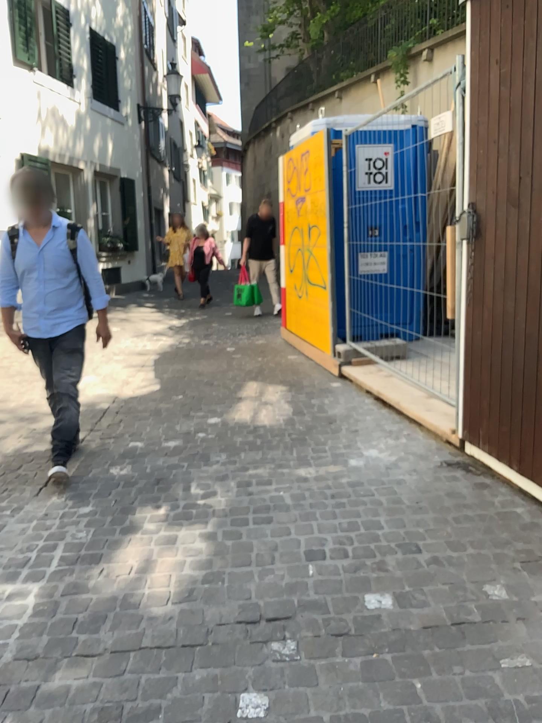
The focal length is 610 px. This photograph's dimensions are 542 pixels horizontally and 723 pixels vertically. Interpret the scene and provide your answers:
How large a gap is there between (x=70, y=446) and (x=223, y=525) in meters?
1.20

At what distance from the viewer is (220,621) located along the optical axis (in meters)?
2.09

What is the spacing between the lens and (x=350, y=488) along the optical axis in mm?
3084

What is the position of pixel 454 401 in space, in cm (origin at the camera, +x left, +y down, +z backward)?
(-118, 27, -396)

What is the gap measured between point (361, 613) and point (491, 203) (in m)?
1.90

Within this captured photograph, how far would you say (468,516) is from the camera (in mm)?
2732

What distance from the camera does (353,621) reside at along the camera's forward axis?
2.06 m

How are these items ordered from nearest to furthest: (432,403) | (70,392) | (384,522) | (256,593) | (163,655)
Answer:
(163,655) → (256,593) → (384,522) → (70,392) → (432,403)

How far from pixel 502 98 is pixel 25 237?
2.54 m

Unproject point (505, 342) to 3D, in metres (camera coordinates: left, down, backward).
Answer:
(-1.09, -0.08, -2.85)

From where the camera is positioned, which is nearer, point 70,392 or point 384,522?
point 384,522

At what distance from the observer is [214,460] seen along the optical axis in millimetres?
3561

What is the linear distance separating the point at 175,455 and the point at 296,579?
5.09ft

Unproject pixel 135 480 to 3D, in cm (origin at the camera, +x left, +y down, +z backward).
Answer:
(75, 66, -333)

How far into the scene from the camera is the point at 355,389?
4.94 meters

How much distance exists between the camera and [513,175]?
8.72ft

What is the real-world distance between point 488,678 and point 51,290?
2813mm

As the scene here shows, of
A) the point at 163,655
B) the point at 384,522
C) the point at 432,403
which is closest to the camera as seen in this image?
the point at 163,655

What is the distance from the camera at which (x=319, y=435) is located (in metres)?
3.92

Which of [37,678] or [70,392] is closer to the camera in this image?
[37,678]

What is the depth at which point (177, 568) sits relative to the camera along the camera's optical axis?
8.00 feet

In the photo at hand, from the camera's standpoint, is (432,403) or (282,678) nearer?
(282,678)

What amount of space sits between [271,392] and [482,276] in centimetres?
238
